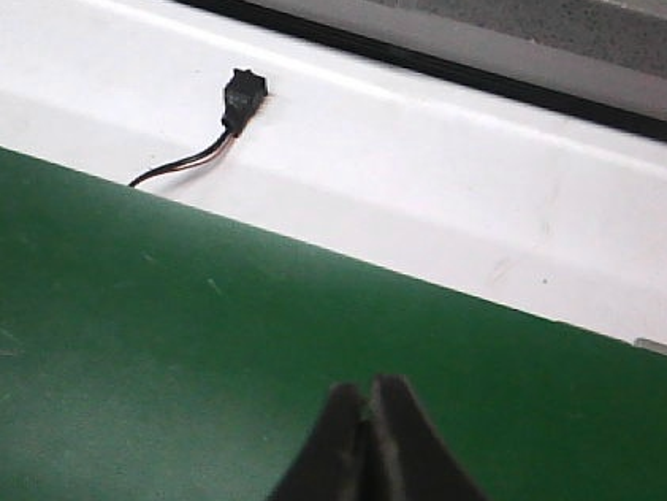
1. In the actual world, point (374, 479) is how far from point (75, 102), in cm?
42.2 cm
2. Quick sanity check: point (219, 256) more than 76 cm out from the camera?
no
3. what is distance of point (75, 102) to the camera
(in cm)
46.5 cm
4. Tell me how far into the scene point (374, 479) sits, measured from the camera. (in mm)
90 mm
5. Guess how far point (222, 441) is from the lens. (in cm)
29.8 cm
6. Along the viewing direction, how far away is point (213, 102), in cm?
46.5 cm
